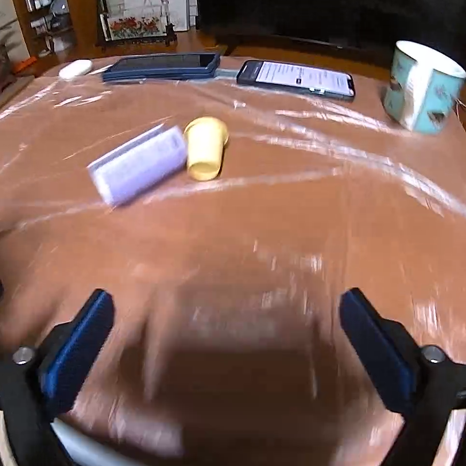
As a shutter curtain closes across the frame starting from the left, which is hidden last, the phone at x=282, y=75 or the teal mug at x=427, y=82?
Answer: the teal mug
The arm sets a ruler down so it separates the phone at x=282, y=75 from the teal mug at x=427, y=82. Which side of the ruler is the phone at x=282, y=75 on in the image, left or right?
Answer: left
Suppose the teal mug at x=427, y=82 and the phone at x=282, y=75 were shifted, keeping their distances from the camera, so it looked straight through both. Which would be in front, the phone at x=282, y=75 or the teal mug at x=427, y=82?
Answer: the teal mug
